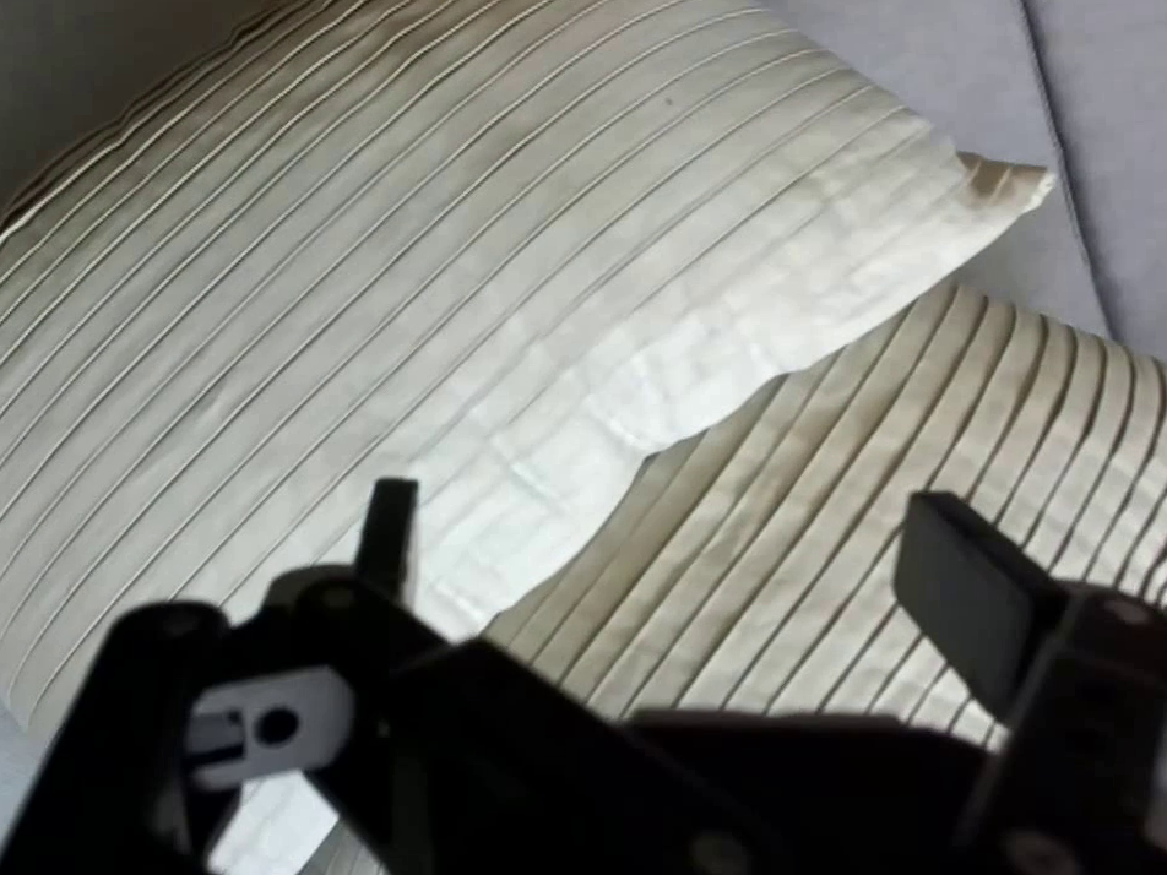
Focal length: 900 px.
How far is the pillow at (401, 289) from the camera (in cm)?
33.2
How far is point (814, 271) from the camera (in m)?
0.319
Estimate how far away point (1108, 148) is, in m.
0.543
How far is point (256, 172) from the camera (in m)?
0.311
